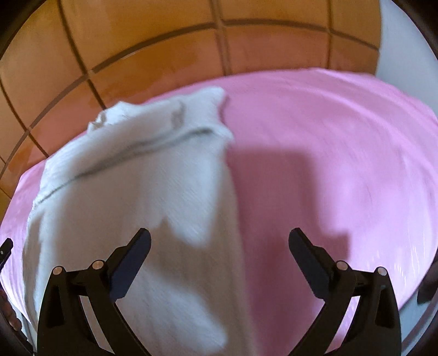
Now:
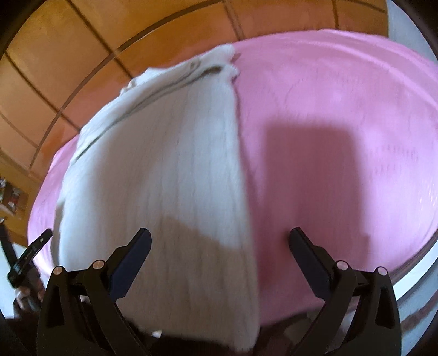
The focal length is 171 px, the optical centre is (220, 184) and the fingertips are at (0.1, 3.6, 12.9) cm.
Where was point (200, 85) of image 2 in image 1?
[186, 150]
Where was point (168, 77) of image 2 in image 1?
[142, 129]
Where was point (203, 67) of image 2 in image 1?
[189, 128]
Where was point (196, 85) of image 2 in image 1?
[180, 149]
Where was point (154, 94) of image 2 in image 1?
[124, 152]
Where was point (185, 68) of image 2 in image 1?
[164, 120]
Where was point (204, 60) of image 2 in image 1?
[189, 114]
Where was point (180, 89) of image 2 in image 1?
[159, 151]
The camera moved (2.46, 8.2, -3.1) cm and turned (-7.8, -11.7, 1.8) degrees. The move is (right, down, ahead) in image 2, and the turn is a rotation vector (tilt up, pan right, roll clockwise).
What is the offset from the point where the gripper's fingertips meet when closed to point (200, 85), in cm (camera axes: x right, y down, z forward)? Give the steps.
In image 1: (186, 150)
Lens distortion: too large to triangulate
Depth by eye ≈ 20.6 cm
Right of the camera ≈ -2.7 cm
Down from the camera ≈ -13.5 cm
Offset = (right, down, depth) - fingertips = (-2.7, -13.5, 20.6) - (0.1, 3.6, 12.9) = (-2.8, -17.1, 7.7) cm
Between the fingers? no
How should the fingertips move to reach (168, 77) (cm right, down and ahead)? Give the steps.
In image 1: (142, 129)
Lens distortion: too large to triangulate
Depth by eye ≈ 23.6 cm
Right of the camera ≈ -8.6 cm
Down from the camera ≈ -17.7 cm
Offset = (right, down, depth) - fingertips = (-8.6, -17.7, 23.6) - (0.1, 3.6, 12.9) = (-8.7, -21.3, 10.7) cm
Between the fingers? no
